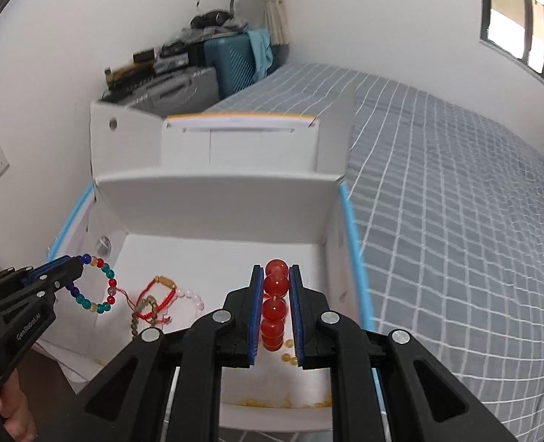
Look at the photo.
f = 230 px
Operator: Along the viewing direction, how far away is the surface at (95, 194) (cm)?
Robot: 25.6 centimetres
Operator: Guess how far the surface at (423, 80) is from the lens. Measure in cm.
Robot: 76.0 centimetres
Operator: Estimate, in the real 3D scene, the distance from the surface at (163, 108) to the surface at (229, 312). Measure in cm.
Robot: 75.5 centimetres
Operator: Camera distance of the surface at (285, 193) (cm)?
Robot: 25.9 centimetres
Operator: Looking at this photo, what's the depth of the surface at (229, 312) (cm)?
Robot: 7.9 centimetres
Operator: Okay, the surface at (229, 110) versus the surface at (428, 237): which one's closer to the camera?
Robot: The surface at (428, 237)
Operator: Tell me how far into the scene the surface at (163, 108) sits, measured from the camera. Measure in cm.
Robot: 62.5 centimetres
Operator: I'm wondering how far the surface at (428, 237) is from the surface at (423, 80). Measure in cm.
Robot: 93.1 centimetres
